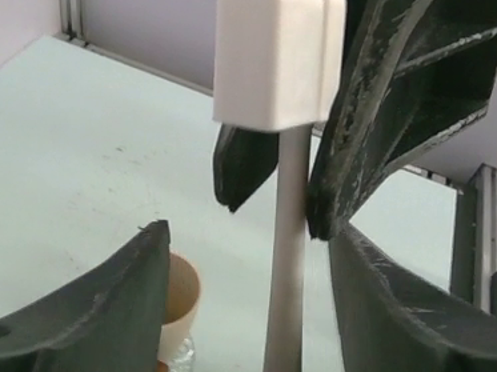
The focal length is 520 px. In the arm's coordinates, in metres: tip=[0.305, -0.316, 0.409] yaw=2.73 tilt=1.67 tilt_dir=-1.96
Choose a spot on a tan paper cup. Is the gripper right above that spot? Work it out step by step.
Tan paper cup: pixel (184, 279)
Going straight down, the gripper lands: below the picture
Offset right in the picture ≈ -0.013 m
Offset up in the picture ≈ 0.165 m
Picture right, in the arm's axes = (cos(yaw), sin(yaw)) = (cos(2.73), sin(2.73)) = (-0.916, 0.400)
Picture up, in the arm's axes = (-sin(yaw), cos(yaw)) = (-0.400, -0.916)
Move = offset right × picture right + offset up × picture up = -0.013 × (-0.916, 0.400) + 0.165 × (-0.400, -0.916) = (-0.054, -0.156) m
New position = tip + move = (0.305, -0.316) + (-0.054, -0.156) = (0.251, -0.472) m
Length of the move = √((-0.054)² + (-0.156)²) = 0.165 m
Lined up (within 0.02 m)? 0.165 ≥ 0.02, so no
